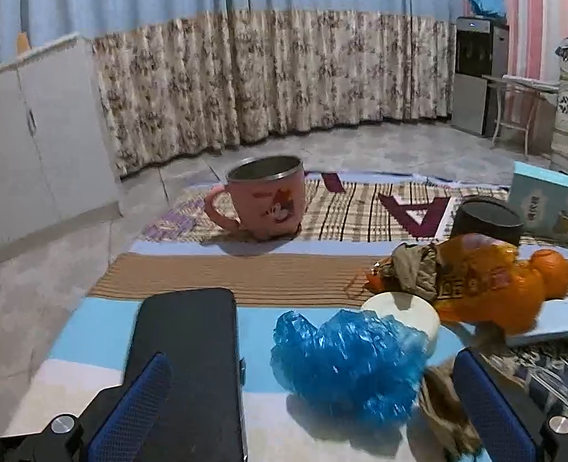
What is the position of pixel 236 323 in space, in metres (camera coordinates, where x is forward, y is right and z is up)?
(0.235, -0.034, -0.065)

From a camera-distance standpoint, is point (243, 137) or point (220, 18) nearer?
point (220, 18)

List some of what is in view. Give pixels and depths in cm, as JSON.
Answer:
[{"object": "brown crumpled wrapper", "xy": [442, 405], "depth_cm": 14.7}, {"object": "crumpled blue plastic bag", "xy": [351, 364], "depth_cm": 16.1}, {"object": "orange plastic wrapper", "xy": [472, 276], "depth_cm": 21.0}, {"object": "black phone", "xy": [188, 375], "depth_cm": 19.2}]

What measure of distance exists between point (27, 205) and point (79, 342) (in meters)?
1.55

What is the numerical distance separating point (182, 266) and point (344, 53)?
7.991 ft

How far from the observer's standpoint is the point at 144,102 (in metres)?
1.92

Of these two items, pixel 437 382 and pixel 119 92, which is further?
pixel 119 92

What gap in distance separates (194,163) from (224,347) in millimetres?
2072

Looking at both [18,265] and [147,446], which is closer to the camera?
[147,446]

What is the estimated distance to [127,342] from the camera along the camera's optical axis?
0.24 m

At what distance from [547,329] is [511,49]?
9.884ft

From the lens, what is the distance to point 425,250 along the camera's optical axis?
0.24 m

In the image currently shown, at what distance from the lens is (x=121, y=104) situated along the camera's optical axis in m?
1.84

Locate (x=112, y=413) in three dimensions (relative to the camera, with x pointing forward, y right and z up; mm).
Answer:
(71, -45, -45)

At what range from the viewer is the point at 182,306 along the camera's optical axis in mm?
248

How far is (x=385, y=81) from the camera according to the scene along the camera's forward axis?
2.48 metres

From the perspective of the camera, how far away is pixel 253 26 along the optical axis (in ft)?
6.34

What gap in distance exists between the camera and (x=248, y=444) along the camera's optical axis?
16.5 centimetres
